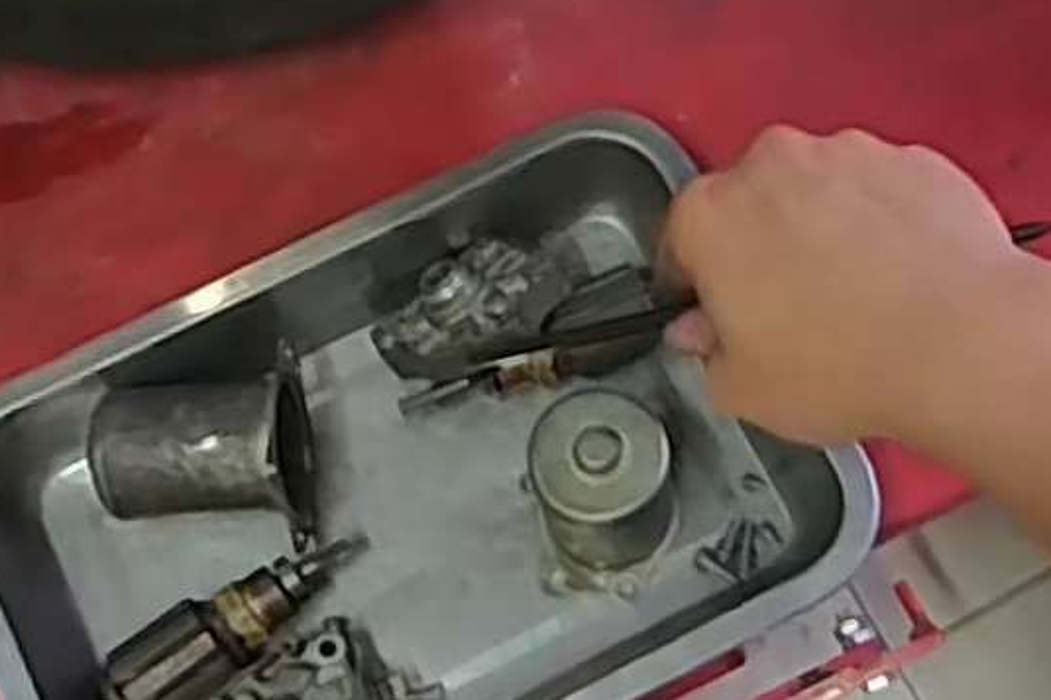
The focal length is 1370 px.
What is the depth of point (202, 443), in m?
0.49
